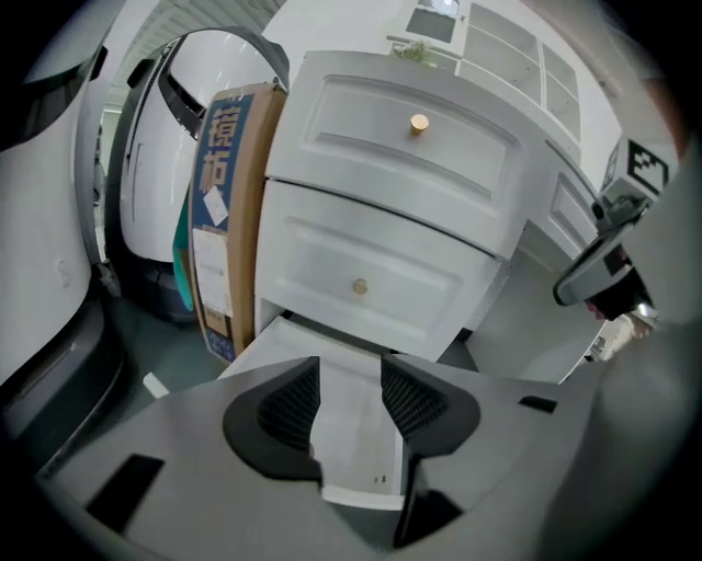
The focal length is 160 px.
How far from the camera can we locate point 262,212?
24.0cm

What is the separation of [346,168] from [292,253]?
0.152 m

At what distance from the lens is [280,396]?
0.064 metres

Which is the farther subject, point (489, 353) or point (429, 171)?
point (489, 353)

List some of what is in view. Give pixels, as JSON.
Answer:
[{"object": "drawer", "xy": [357, 439]}]

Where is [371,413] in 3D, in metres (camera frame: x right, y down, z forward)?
(0.048, 0.319, 0.329)

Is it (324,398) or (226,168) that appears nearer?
(226,168)

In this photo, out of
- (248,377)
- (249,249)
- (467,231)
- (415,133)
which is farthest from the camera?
(249,249)

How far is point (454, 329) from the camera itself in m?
0.259

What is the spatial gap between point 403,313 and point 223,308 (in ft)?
1.228

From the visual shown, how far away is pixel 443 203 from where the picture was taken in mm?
183

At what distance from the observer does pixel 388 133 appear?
16.3cm

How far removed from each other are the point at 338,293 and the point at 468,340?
42.83 inches

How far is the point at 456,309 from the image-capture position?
244 millimetres

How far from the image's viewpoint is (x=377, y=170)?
0.184 m

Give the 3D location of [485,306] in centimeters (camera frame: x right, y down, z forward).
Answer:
(80.0, 16.1, 82.6)

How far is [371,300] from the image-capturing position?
264 mm

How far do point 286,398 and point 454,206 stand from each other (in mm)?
249
